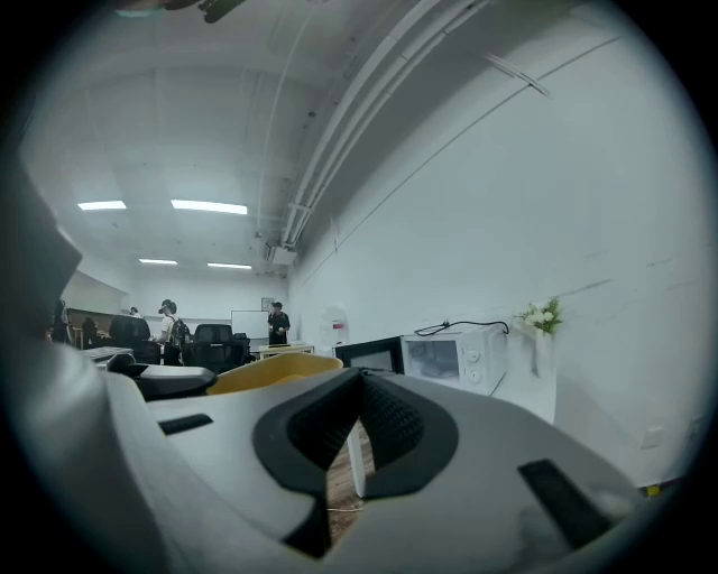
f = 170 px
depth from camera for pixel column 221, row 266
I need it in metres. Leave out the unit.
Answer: 4.66
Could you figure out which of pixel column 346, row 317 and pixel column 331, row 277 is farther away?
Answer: pixel column 331, row 277
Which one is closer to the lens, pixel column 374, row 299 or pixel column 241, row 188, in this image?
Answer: pixel column 374, row 299
